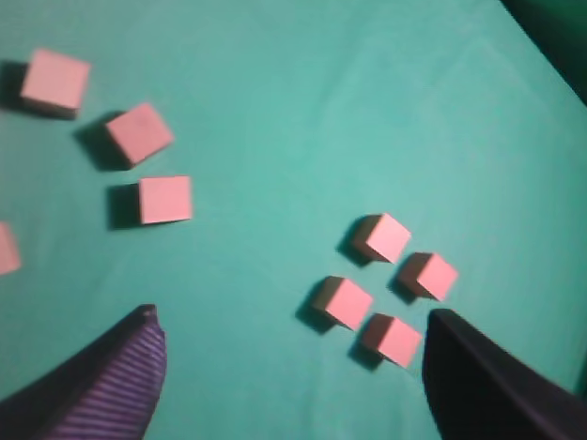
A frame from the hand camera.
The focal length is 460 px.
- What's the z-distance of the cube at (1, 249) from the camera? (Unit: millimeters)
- 290 millimeters
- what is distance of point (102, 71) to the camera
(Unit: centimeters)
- 32.6 centimeters
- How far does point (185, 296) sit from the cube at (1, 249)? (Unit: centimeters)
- 12.0 centimeters
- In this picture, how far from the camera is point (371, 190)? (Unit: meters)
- 0.400 meters
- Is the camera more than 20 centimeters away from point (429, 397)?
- No
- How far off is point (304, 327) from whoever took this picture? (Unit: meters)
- 0.372 meters
